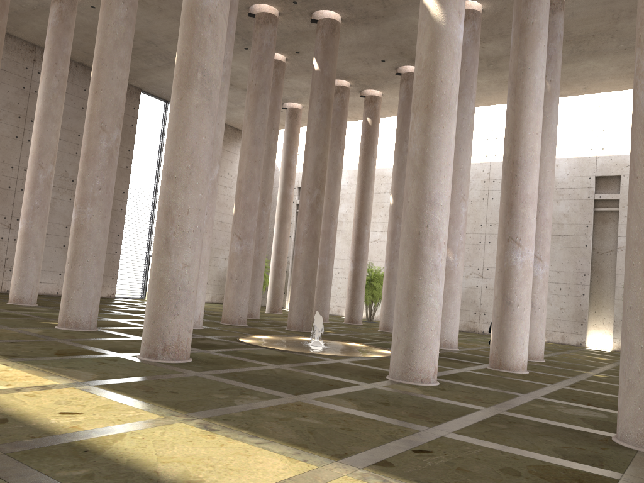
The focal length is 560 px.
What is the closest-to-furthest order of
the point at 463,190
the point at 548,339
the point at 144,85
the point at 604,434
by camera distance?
the point at 604,434
the point at 463,190
the point at 548,339
the point at 144,85

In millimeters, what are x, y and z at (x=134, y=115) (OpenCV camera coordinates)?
(-9291, -6262, 27695)

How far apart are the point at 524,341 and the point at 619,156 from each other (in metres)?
15.4

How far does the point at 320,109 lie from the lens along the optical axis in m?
18.2

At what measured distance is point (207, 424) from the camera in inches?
210

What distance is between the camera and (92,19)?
20638mm

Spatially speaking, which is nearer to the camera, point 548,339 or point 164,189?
point 164,189

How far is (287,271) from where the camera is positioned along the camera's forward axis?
3323 centimetres

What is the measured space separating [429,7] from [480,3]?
8.55 meters

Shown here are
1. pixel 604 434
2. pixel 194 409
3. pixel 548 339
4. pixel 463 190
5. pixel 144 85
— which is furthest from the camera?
pixel 144 85

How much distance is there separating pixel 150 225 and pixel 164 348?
69.6 feet

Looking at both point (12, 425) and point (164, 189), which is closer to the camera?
point (12, 425)

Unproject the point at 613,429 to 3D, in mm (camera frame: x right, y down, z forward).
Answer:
(3631, 2338, 6947)

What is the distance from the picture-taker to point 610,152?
2391 centimetres

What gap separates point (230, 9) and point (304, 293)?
28.5ft

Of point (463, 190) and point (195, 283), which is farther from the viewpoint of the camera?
point (463, 190)

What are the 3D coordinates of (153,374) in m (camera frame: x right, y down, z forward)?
(-2.33, 1.83, 7.69)

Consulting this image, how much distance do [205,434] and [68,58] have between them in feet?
56.9

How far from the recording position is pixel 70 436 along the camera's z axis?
180 inches

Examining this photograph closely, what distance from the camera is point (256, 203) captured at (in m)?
18.1

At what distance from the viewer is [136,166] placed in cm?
2822

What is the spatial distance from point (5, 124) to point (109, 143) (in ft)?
43.6

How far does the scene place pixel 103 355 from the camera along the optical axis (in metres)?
8.94
